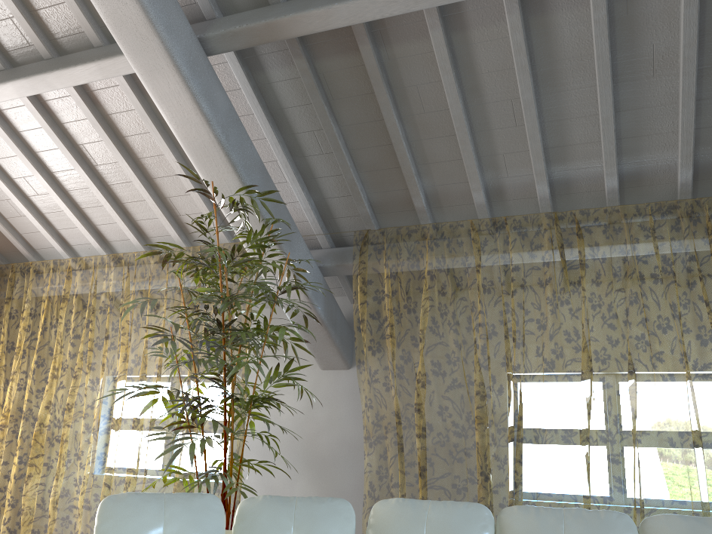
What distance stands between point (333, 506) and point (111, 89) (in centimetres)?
335

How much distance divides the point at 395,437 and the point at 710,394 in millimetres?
4630

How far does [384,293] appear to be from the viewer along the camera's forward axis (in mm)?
11605

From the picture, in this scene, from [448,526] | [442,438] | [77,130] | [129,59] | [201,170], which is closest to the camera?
[448,526]

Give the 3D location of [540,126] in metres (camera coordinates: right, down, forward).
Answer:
(1.14, -0.87, 4.17)

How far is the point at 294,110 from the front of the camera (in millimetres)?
4451

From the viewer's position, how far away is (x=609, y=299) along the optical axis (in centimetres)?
1002

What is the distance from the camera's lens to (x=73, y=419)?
14.0 meters

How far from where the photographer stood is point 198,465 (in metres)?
12.4

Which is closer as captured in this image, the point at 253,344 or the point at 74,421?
the point at 253,344

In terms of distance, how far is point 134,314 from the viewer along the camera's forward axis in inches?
561

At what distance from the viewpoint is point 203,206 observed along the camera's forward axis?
17.2 feet

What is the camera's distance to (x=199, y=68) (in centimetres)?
382

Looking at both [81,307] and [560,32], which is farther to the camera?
[81,307]

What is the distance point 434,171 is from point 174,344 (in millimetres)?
2144

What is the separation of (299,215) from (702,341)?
6.69 meters

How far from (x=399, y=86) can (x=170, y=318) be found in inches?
425

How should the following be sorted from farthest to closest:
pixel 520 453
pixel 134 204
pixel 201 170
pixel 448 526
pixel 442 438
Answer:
1. pixel 520 453
2. pixel 442 438
3. pixel 134 204
4. pixel 201 170
5. pixel 448 526

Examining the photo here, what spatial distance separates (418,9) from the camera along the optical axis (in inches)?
137

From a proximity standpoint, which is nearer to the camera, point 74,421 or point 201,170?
point 201,170

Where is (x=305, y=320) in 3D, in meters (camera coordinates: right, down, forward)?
(-0.31, 0.32, 4.07)

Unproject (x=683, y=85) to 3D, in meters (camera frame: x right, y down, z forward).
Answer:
(1.81, -1.00, 3.73)

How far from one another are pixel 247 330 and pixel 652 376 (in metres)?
7.52
